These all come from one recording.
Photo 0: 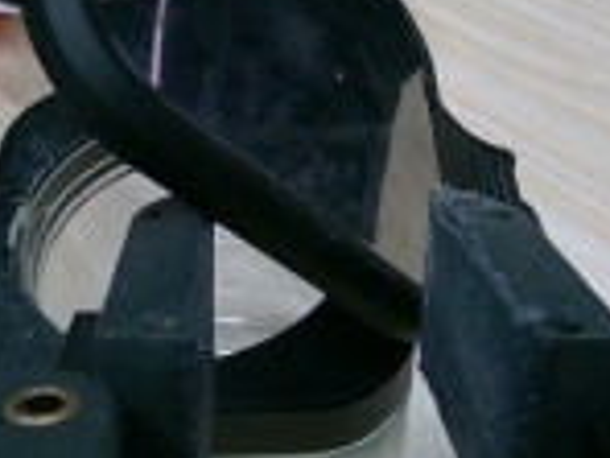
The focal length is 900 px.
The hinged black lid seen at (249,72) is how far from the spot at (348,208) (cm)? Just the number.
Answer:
2.7
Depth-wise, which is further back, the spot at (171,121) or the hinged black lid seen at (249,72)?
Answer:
hinged black lid seen at (249,72)
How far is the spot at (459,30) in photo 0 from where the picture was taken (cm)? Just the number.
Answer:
30.9
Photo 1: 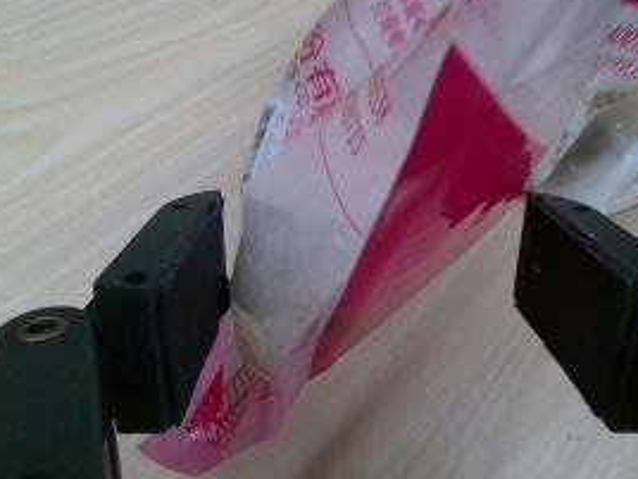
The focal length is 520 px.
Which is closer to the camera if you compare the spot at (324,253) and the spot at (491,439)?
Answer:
spot at (324,253)
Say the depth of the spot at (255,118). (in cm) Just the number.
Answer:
19.8
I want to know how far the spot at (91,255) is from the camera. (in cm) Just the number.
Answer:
15.4
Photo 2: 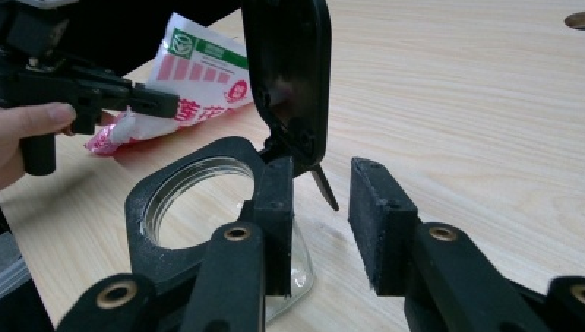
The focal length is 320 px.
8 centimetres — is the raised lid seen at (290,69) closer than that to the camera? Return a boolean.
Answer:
False
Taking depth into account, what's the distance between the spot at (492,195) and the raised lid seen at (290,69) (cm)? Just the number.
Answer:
16.7
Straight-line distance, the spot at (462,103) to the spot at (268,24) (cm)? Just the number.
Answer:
22.1
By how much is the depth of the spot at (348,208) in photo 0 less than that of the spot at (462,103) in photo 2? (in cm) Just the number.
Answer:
15.4
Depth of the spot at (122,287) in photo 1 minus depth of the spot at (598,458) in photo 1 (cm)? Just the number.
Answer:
-7.0
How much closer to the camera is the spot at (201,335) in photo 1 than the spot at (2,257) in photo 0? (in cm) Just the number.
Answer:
6.0
